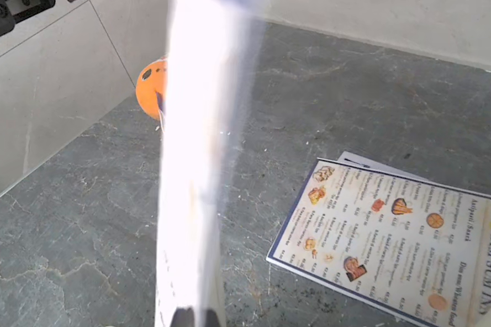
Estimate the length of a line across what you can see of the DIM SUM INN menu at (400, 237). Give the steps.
Actual span ~ 13.9 cm
Endpoints: (376, 306), (422, 180)
Apparent span = sqrt((422 - 376)**2 + (306 - 180)**2) = 134 px
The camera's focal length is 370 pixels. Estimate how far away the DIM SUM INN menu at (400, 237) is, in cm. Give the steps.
Distance from the camera = focal length * actual span / apparent span = 370 * 13.9 / 134 = 38.4 cm
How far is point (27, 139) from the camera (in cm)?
77.5
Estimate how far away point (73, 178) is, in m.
0.644
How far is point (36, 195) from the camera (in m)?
0.649
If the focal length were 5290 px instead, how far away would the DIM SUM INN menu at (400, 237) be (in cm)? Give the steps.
Distance from the camera = focal length * actual span / apparent span = 5290 * 13.9 / 134 = 548.7 cm
